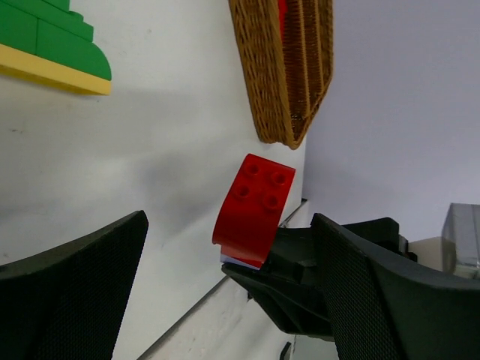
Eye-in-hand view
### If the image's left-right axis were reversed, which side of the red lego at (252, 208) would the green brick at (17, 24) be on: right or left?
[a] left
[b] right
b

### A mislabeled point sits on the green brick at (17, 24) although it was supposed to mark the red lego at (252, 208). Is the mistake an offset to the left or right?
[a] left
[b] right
a

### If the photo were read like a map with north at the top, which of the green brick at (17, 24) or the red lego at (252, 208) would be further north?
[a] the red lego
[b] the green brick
b

